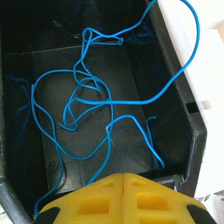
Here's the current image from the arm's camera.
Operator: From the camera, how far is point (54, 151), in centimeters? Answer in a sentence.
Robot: Point (54, 151) lies at roughly 18.0cm from the camera.
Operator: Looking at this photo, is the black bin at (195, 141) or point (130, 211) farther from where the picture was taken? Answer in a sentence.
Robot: Of the black bin at (195, 141) and point (130, 211), the more remote from the camera is the black bin at (195, 141).
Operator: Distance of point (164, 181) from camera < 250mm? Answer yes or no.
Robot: Yes
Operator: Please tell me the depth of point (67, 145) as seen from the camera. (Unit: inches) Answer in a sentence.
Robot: In this image, the depth of point (67, 145) is roughly 7.2in.
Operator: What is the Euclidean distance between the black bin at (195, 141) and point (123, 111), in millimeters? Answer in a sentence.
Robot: Taking depth into account, the black bin at (195, 141) and point (123, 111) are 89mm apart.
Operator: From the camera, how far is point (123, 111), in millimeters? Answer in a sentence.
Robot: Seen from the camera, point (123, 111) lies at a depth of 197mm.
